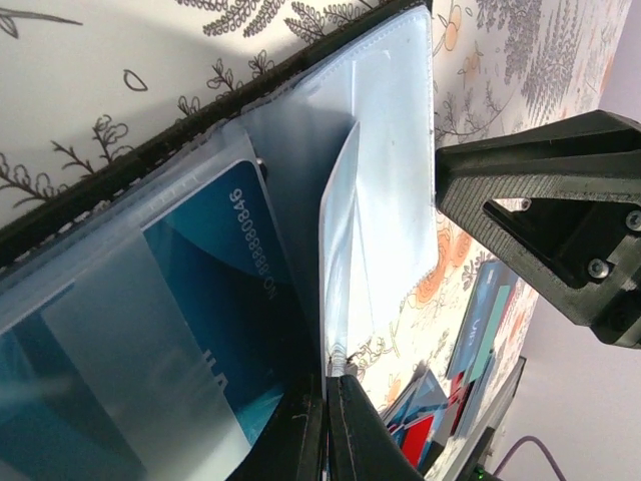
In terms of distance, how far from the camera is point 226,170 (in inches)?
2.91

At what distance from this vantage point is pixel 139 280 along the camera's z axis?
0.067 meters

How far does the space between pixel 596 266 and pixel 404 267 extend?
7.2 centimetres

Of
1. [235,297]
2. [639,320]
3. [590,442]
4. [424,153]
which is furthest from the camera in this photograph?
[590,442]

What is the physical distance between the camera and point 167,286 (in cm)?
7.1

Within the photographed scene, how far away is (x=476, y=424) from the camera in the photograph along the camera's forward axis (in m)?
0.507

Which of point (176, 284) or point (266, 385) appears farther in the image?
point (266, 385)

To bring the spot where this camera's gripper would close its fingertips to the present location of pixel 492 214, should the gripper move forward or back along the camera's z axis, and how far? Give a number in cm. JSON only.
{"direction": "forward", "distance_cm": 6.0}

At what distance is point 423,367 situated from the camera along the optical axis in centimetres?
25.0

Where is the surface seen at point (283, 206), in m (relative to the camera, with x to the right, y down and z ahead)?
(-0.008, -0.007, 0.094)

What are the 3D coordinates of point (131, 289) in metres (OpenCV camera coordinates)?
(-0.029, 0.007, 0.066)

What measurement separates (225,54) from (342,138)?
0.035 meters

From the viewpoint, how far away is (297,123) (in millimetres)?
91

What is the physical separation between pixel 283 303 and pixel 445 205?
0.272 feet

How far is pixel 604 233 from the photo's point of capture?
0.504 feet

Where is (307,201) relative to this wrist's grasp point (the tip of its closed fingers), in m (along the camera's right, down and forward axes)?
(-0.004, -0.043, 0.006)

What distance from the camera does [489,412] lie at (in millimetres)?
569

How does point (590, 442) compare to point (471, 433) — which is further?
point (590, 442)

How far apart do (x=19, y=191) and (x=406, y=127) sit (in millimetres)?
94

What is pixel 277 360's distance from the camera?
9.9 centimetres

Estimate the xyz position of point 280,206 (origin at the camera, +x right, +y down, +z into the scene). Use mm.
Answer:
(-9, -7, 93)

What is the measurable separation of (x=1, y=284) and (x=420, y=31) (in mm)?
109

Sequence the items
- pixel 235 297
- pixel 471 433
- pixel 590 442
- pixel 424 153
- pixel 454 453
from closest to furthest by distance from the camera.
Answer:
pixel 235 297, pixel 424 153, pixel 454 453, pixel 471 433, pixel 590 442

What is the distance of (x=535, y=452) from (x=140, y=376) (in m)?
0.895

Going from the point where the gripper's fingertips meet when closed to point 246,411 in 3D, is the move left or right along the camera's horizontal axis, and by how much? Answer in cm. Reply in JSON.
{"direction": "left", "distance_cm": 1.8}

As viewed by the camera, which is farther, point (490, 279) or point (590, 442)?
point (590, 442)

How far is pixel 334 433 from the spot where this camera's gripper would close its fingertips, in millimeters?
27
